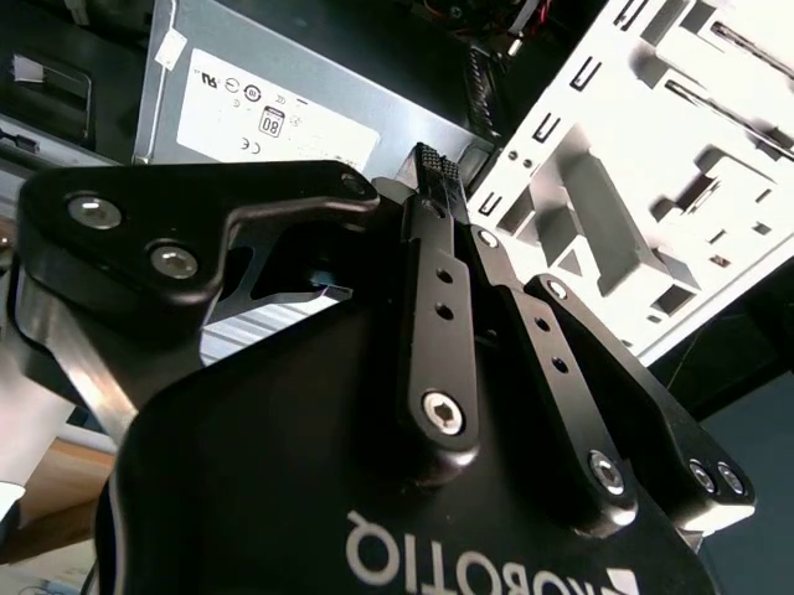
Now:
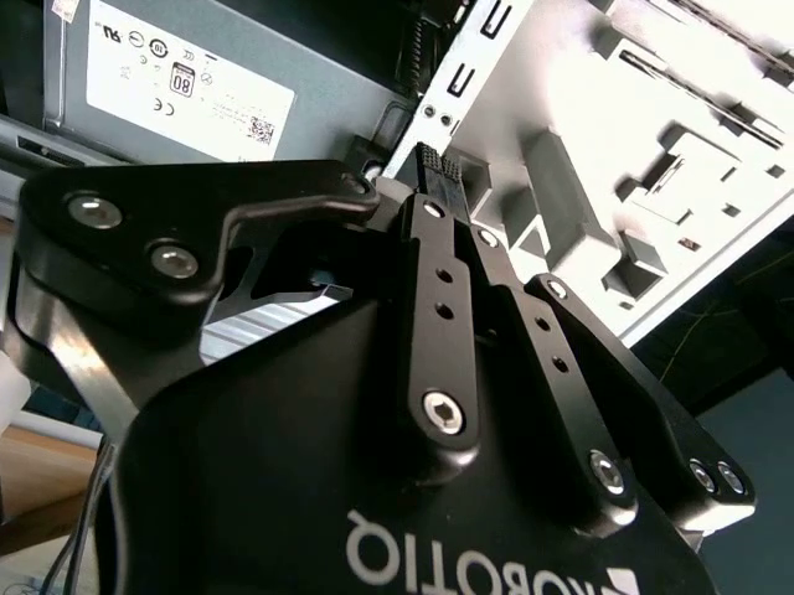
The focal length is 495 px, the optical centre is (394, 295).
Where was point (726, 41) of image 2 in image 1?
[767, 70]
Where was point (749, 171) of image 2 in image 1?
[784, 193]
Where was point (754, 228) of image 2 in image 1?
[784, 246]
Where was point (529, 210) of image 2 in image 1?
[567, 230]
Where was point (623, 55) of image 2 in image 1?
[669, 84]
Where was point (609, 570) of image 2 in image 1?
on the gripper
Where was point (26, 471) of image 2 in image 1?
[46, 476]
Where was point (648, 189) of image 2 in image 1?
[683, 209]
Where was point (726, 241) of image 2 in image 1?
[756, 257]
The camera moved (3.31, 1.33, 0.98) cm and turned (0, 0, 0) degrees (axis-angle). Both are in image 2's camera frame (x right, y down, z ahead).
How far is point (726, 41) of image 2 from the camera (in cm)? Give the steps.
Match in image 1: (767, 70)
Lens distortion: small
Without the rotation = (767, 70) rotated by (0, 0, 0) degrees = (767, 70)
Shift in x = 767 - 726 = 41 px
Pixels from centre = 767 - 394 = 373 px
Depth = (focal length × move right - pixels from centre × move ahead) / shift = (495 × 3.31 - 373 × 0.98) / 41 = (1638.45 - 365.54) / 41 = 1272.91 / 41 = 31.0 cm
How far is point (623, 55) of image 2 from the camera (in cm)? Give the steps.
Match in image 1: (669, 84)
Lens distortion: small
Without the rotation = (669, 84) rotated by (0, 0, 0) degrees = (669, 84)
Shift in x = 669 - 623 = 46 px
Pixels from centre = 669 - 394 = 275 px
Depth = (focal length × move right - pixels from centre × move ahead) / shift = (495 × 3.31 - 275 × 0.98) / 46 = (1638.45 - 269.5) / 46 = 1368.95 / 46 = 29.8 cm
